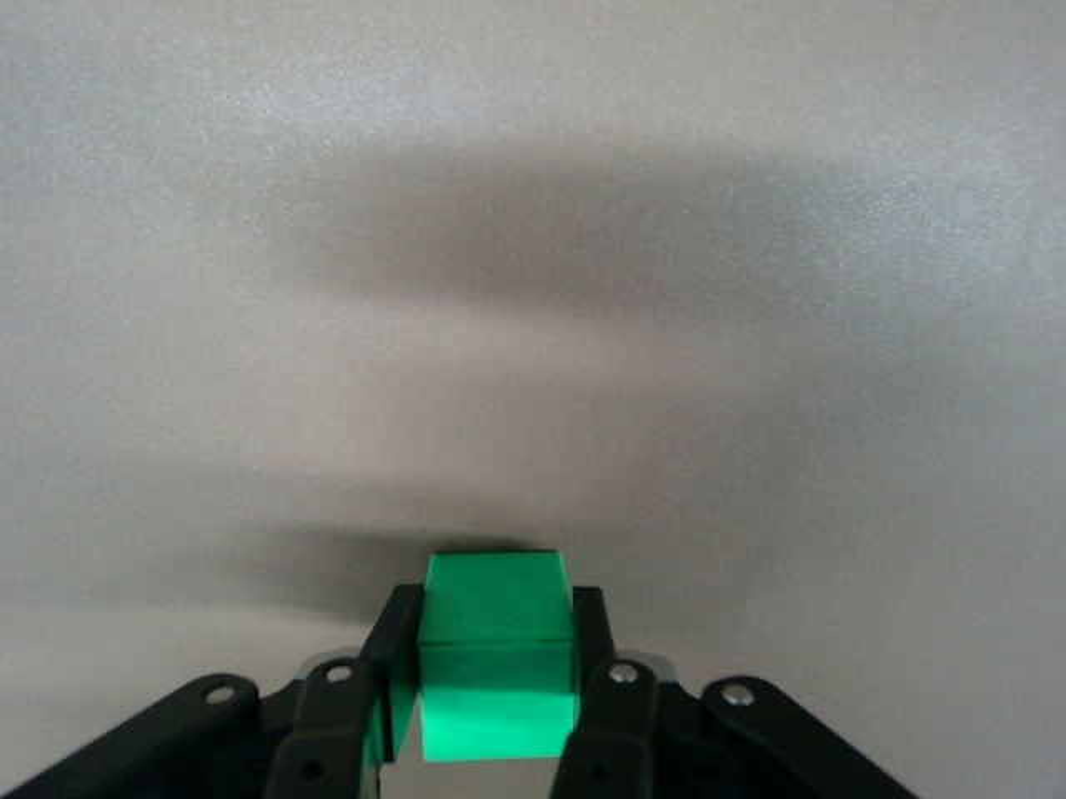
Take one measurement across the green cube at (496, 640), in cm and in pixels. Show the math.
True span ~ 4.6 cm
Edge pixels: (493, 553), (501, 757)
Apparent span = sqrt((501 - 493)**2 + (757 - 553)**2) = 204 px
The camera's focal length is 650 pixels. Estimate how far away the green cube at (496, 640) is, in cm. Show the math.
Distance = focal length * true span / apparent span = 650 * 4.6 / 204 = 14.7 cm
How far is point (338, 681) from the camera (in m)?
0.115
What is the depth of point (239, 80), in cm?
12.5
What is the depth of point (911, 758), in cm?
20.0
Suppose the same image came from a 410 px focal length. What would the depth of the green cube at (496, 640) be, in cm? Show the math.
Distance = focal length * true span / apparent span = 410 * 4.6 / 204 = 9.2 cm
